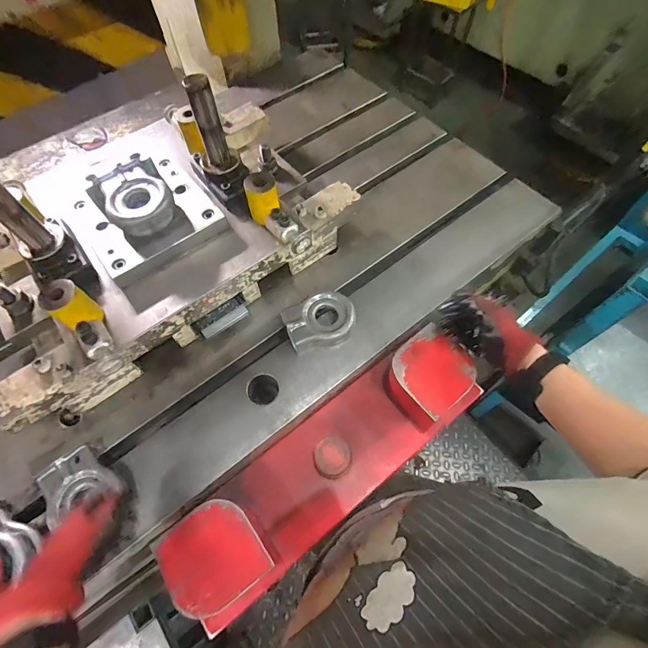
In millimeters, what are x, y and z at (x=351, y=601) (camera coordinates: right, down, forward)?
(19, 194, 258)

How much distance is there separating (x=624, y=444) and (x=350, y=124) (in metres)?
0.813

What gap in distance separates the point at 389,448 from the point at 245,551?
10.38 inches

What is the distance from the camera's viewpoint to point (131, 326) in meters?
0.550

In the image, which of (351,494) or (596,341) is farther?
(596,341)

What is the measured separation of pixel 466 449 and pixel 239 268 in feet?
3.735

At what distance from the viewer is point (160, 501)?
0.532 metres

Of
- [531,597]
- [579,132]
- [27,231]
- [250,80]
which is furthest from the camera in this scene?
[579,132]

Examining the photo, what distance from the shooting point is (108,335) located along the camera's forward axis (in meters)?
0.519

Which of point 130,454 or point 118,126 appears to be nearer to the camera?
point 130,454

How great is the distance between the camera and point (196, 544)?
0.462m

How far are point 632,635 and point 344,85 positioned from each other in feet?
3.747

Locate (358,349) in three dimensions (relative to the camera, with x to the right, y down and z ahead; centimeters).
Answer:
(5.9, 4.4, 63.6)

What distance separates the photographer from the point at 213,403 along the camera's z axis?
0.622 metres

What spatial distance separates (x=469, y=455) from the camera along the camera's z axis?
52.61 inches

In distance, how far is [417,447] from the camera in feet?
2.016

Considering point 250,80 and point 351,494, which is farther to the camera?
point 250,80

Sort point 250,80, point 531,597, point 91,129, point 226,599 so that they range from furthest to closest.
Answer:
point 91,129
point 250,80
point 226,599
point 531,597

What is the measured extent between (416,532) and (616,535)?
0.124 meters

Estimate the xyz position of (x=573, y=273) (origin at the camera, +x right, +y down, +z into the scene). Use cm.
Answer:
(69.2, -14.1, 102.7)

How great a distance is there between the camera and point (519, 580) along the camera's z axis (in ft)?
0.690

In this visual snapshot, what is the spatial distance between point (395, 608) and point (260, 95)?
110.9 cm

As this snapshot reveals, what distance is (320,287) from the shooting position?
0.680 meters
